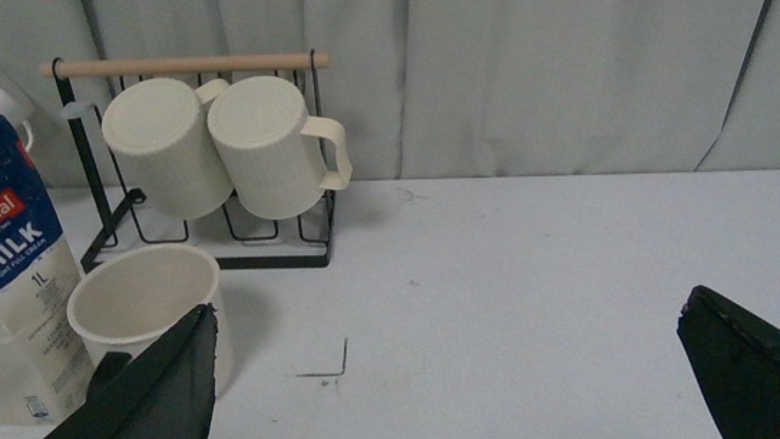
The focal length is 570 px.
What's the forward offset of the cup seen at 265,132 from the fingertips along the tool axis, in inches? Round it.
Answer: Approx. 12 inches
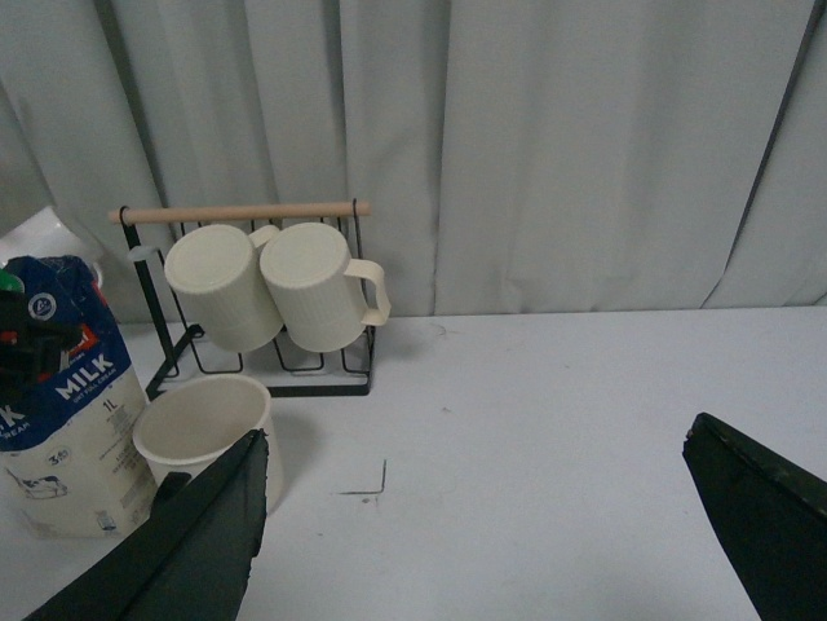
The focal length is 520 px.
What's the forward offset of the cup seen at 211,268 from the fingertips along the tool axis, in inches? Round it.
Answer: Approx. 12 inches
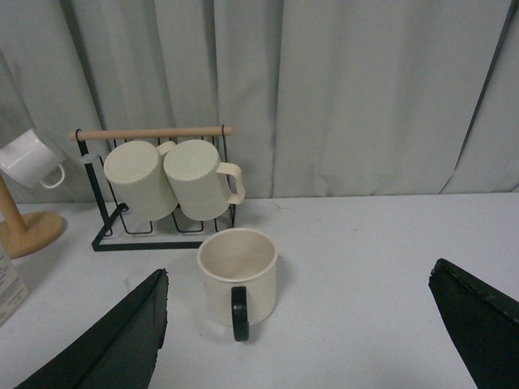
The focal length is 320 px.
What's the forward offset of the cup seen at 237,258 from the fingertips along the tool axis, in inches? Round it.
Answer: Approx. 10 inches
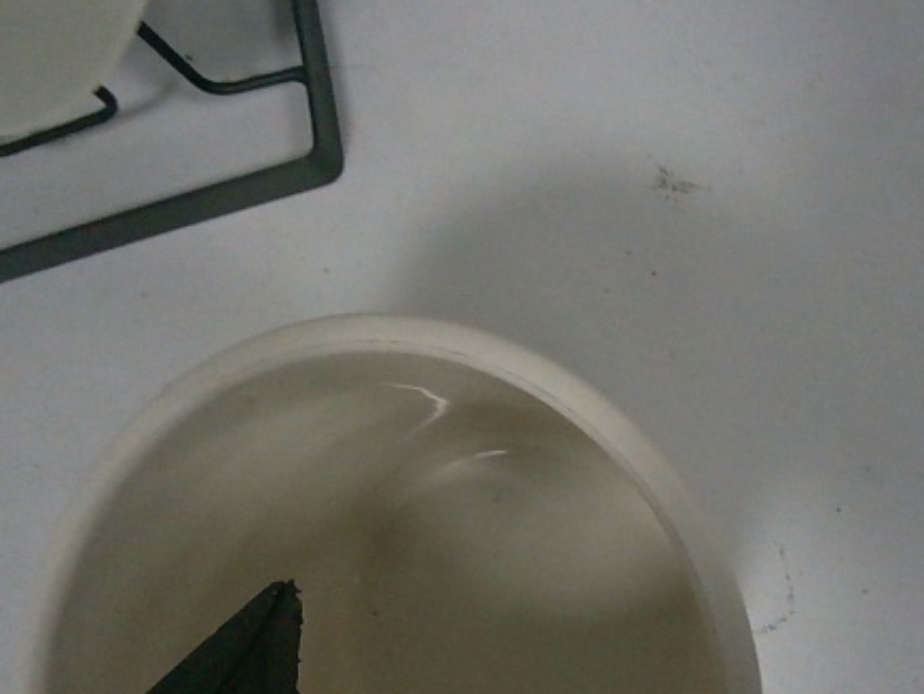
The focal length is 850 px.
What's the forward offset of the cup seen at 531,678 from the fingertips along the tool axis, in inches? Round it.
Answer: Approx. 2 inches
